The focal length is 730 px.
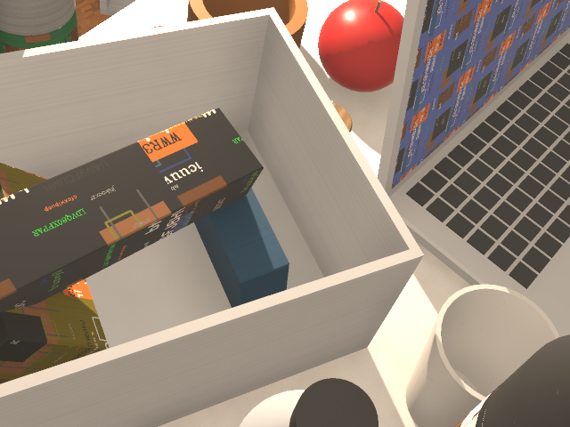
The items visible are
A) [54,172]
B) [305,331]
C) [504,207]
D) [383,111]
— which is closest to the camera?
[305,331]

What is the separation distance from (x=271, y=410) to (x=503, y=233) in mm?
305

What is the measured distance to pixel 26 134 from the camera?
18.60 inches

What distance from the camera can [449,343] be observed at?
460 mm

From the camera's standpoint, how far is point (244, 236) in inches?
17.13

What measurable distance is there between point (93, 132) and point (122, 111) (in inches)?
1.01

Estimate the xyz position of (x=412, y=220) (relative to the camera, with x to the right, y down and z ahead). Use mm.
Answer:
(94, 5, 537)

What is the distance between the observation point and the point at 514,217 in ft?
1.813

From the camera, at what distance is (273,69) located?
49.2 centimetres

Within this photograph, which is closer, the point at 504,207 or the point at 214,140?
the point at 214,140

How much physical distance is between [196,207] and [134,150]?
0.046 metres

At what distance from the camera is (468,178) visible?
1.861 ft

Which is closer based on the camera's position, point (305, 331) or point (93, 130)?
point (305, 331)

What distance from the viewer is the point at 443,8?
442 millimetres

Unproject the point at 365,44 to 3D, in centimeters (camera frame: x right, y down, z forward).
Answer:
(6.2, -13.1, 56.3)

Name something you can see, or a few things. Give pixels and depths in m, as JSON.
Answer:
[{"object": "laptop", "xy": [533, 161], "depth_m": 0.589}, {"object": "cup", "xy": [476, 351], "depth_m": 0.462}]

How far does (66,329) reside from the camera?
0.381 m

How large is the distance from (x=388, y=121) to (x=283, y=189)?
9.5 centimetres
